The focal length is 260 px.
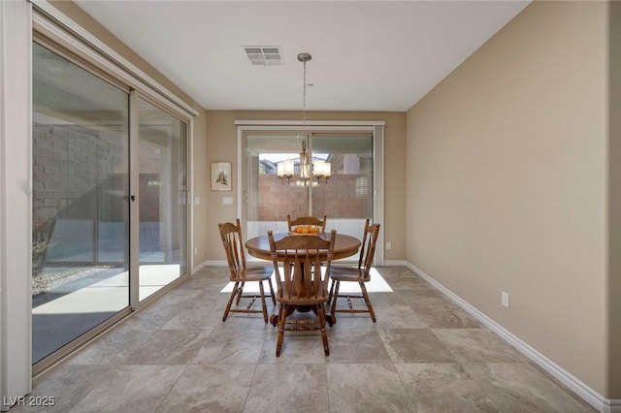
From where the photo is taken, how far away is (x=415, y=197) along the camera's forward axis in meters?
4.10

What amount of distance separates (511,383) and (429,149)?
2.75m

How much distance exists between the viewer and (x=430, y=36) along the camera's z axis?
231 centimetres

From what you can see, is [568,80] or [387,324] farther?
[387,324]

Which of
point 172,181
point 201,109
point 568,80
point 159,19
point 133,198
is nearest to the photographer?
point 568,80

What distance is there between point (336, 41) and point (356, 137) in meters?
2.26

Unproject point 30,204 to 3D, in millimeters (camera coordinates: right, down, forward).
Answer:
(-1742, -15, 1610)

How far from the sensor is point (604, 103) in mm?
1430

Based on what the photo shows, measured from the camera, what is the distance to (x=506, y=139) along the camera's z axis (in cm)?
214

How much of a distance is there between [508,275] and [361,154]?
296 centimetres

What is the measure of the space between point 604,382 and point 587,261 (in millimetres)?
662

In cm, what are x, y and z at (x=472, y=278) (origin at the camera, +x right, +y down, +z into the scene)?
(163, 73, 262)

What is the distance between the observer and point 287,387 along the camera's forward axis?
1.63 meters

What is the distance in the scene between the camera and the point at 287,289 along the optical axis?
206cm

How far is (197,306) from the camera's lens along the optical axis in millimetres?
2830

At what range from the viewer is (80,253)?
2072 millimetres

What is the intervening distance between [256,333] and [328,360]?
2.33 feet

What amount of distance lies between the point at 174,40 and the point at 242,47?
2.00 ft

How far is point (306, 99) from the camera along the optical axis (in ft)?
12.6

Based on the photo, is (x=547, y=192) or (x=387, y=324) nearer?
(x=547, y=192)

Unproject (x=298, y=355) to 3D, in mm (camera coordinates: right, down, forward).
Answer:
(-92, 1124, 1953)

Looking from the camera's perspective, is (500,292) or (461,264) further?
(461,264)

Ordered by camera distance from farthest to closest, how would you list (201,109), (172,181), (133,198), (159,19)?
(201,109), (172,181), (133,198), (159,19)
